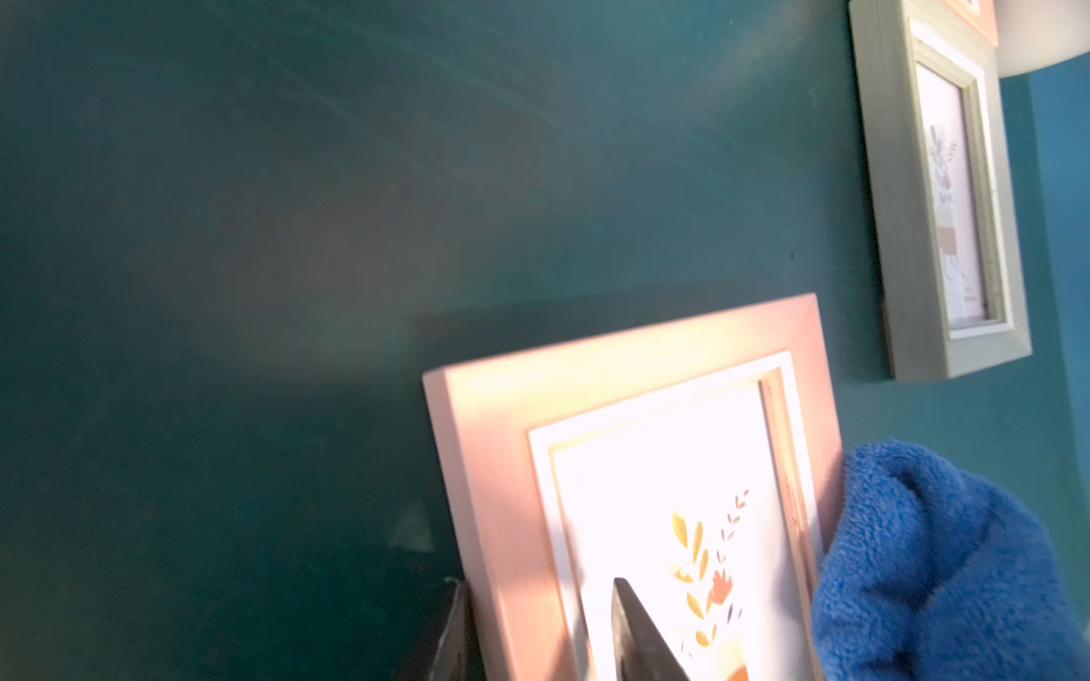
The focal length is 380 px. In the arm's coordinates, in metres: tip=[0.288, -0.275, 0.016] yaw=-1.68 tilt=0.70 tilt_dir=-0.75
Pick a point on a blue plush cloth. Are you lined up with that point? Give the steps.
Blue plush cloth: pixel (940, 599)
Spot straight below the gripper: (541, 568)
Gap right in the picture ≈ 0.124 m
Gap up in the picture ≈ -0.021 m
Picture right, in the arm's axes = (cos(yaw), sin(yaw)) = (cos(-1.68), sin(-1.68)) = (-0.109, -0.994)
Picture up, in the arm's axes = (-sin(yaw), cos(yaw)) = (0.994, -0.109)
Move = gap right · picture right + gap up · picture up = 0.124 · (-0.109, -0.994) + (-0.021) · (0.994, -0.109) = (-0.034, -0.121) m
Goal = tip + move = (0.288, -0.275) + (-0.034, -0.121) = (0.254, -0.396) m
Length of the move = √((-0.034)² + (-0.121)²) = 0.126 m
Lined up (within 0.02 m)? 0.126 ≥ 0.02, so no
